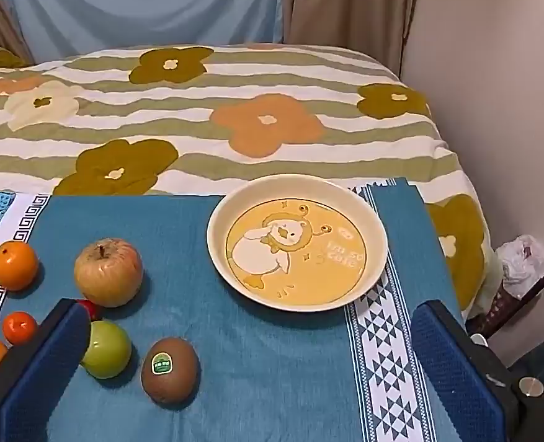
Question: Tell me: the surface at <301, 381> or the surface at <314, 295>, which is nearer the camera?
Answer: the surface at <301, 381>

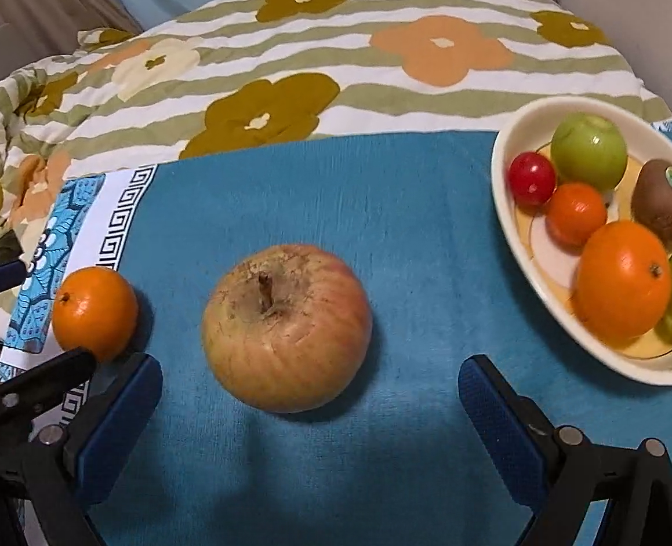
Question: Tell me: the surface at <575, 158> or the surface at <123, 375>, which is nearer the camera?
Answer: the surface at <123, 375>

